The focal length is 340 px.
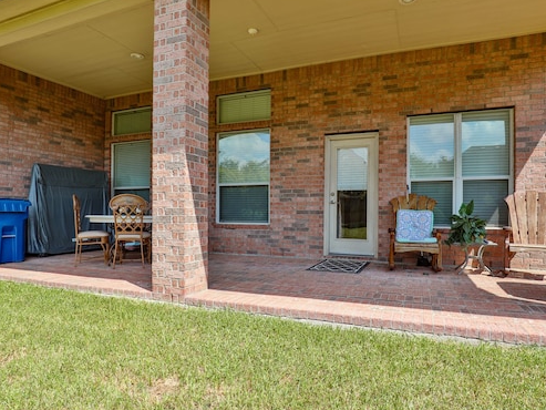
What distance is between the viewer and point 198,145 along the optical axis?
3.33 meters

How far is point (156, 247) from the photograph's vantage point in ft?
10.8

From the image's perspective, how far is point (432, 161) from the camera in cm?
507

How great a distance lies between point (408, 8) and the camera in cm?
400

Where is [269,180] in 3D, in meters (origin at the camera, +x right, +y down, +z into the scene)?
(-0.05, -0.43, 5.99)

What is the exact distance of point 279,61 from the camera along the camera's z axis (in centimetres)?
558

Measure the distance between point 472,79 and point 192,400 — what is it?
521 cm

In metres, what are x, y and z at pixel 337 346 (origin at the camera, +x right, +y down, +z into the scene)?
(0.42, 0.92, 2.23)

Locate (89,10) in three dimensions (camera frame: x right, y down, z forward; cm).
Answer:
(-201, -213, 382)

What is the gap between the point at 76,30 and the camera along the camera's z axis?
4662 millimetres

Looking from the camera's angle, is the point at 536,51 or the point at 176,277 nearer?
the point at 176,277

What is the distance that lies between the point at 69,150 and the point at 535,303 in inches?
302

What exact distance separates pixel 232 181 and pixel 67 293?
3379mm

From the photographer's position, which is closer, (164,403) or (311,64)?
(164,403)

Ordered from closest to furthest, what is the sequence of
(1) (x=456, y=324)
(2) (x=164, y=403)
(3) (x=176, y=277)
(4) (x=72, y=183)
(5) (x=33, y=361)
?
1. (2) (x=164, y=403)
2. (5) (x=33, y=361)
3. (1) (x=456, y=324)
4. (3) (x=176, y=277)
5. (4) (x=72, y=183)

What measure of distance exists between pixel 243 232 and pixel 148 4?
3617 mm

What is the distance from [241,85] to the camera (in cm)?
616

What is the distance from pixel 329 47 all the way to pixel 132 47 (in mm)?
2916

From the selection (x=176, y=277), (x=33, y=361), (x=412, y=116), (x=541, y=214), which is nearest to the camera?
(x=33, y=361)

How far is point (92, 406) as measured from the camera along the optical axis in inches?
63.9

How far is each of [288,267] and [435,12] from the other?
3.73 m

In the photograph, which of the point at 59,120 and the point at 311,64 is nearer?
the point at 311,64

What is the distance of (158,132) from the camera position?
326 centimetres
